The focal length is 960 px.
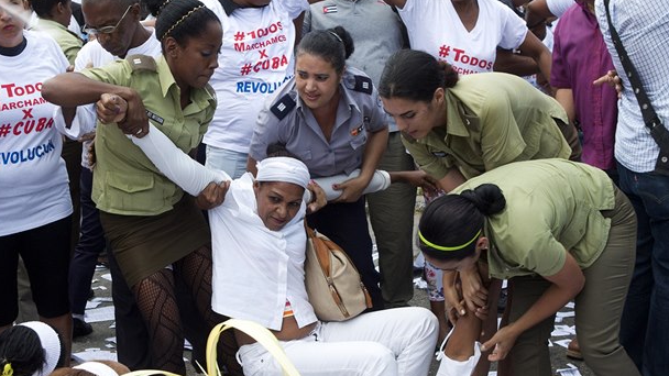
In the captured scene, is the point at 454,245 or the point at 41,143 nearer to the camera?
the point at 454,245

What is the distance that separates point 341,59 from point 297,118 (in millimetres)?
317

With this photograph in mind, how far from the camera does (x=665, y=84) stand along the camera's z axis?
12.3ft

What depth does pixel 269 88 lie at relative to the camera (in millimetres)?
4664

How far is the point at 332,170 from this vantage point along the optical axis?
4.34 meters

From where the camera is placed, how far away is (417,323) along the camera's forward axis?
3.84 m

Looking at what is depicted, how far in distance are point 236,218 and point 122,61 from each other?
29.8 inches

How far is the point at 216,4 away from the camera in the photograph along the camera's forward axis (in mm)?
4645

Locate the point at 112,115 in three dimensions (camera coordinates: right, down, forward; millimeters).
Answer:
(-785, -255, 3398)

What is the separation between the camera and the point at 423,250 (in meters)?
3.39

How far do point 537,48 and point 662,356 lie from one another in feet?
5.98

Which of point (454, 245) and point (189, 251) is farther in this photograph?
point (189, 251)

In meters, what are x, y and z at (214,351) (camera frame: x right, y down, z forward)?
(-0.26, 0.36, 2.10)

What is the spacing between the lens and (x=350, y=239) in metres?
4.45

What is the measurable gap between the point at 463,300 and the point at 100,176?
59.5 inches

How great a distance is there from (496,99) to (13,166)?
2.02 m

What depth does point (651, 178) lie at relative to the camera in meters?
3.81

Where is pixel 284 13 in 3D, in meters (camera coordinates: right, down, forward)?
(-0.25, -0.86, 4.75)

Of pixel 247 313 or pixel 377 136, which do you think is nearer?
pixel 247 313

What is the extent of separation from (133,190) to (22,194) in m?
0.64

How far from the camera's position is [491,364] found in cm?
451
